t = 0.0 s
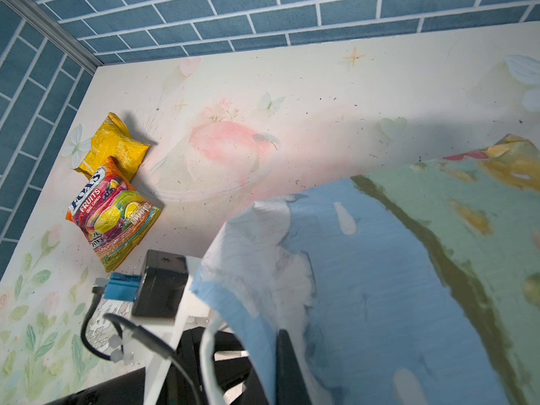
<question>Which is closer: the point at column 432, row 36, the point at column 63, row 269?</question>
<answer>point at column 432, row 36</answer>
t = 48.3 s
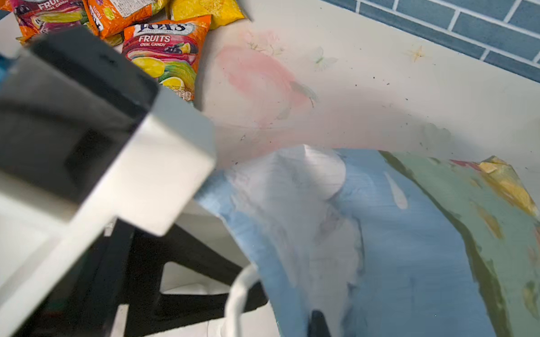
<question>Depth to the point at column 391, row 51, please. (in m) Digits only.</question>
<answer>0.444</answer>
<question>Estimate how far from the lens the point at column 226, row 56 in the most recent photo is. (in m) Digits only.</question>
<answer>0.474</answer>
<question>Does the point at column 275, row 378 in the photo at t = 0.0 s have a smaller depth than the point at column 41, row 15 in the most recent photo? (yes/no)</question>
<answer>Yes</answer>
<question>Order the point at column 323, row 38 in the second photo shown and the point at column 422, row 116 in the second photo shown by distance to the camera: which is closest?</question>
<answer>point at column 422, row 116 in the second photo shown</answer>
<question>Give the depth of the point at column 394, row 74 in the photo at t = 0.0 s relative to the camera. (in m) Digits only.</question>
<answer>0.343</answer>
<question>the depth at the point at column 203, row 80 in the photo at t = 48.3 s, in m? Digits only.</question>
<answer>0.457</answer>
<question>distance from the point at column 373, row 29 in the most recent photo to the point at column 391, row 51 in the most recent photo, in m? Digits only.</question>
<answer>0.049</answer>
